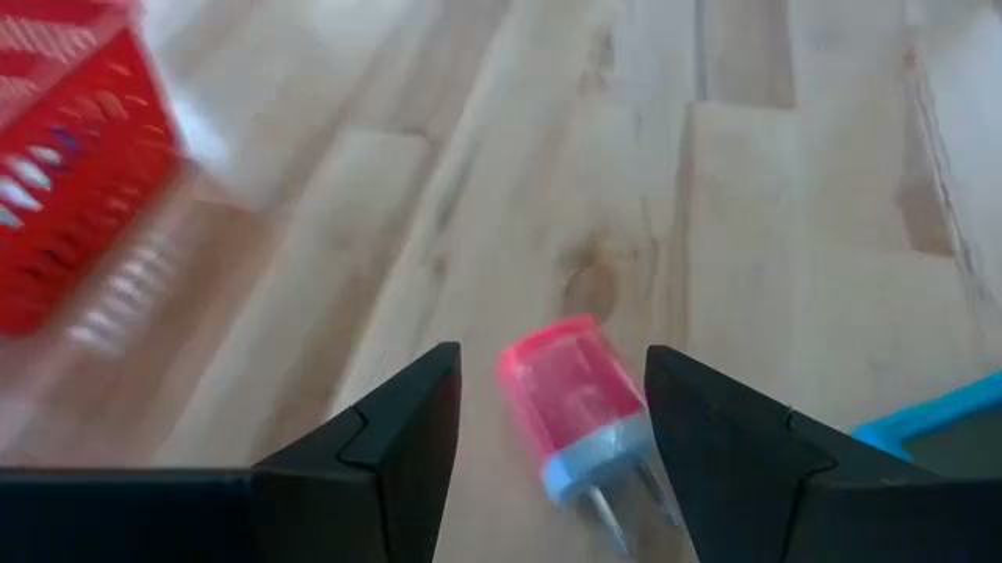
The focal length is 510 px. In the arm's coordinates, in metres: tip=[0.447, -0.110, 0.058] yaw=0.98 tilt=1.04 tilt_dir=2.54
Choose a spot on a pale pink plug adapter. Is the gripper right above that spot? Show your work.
Pale pink plug adapter: at (572, 410)
Where the gripper would land: (549, 385)
Error right in the image ~ 0.004 m
Error up in the image ~ -0.007 m
Image right, in the arm's axes = (cos(yaw), sin(yaw)) = (cos(0.98), sin(0.98)) = (0.557, 0.830)
Image up, in the arm's axes = (-sin(yaw), cos(yaw)) = (-0.830, 0.557)
Move = error right * image right + error up * image up = 0.004 * (0.557, 0.830) + (-0.007) * (-0.830, 0.557) = (0.008, -0.001) m
Goal = tip + move = (0.447, -0.110) + (0.008, -0.001) = (0.455, -0.111) m
Distance to move = sqrt(0.008**2 + (-0.001)**2) = 0.008 m
Lined up (within 0.02 m)? 0.008 < 0.02, so yes
